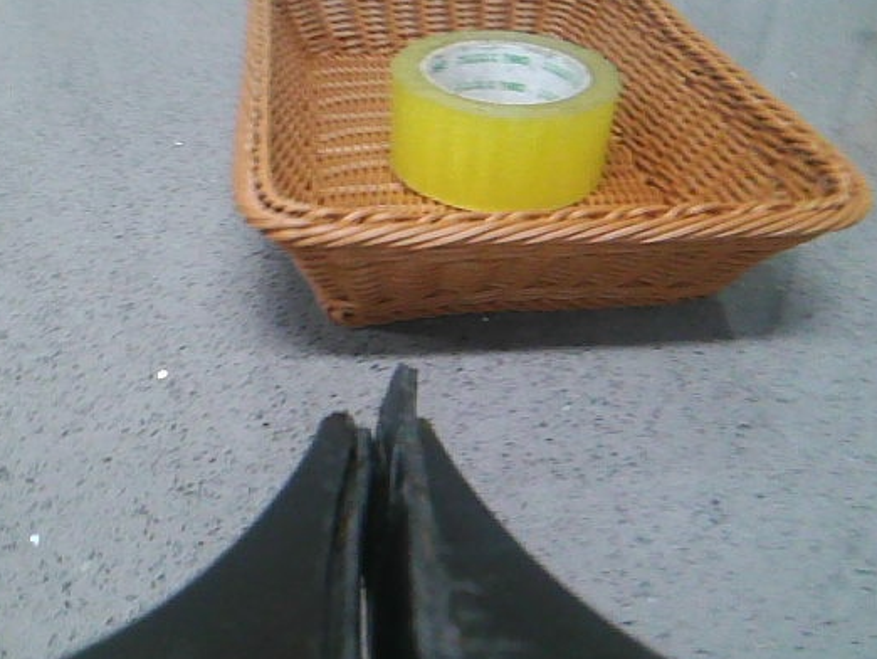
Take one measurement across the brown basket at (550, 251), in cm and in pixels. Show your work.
Real size ≈ 24.1 cm
Opposite edges: (235, 143), (806, 123)
Size in pixels = sqrt((806 - 235)^2 + (143 - 123)^2) = 571 px
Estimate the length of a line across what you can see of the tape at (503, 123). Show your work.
Real size ≈ 10.3 cm
Opposite edges: (392, 121), (612, 121)
Size in pixels = 612 - 392 = 220 px
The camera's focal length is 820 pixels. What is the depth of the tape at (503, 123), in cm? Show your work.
Depth = focal length * real size / size in pixels = 820 * 10.3 / 220 = 38.4 cm
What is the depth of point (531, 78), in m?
0.439
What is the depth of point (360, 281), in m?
0.311
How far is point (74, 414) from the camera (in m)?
0.300
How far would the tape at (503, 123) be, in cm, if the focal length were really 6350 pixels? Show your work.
Depth = focal length * real size / size in pixels = 6350 * 10.3 / 220 = 297.3 cm
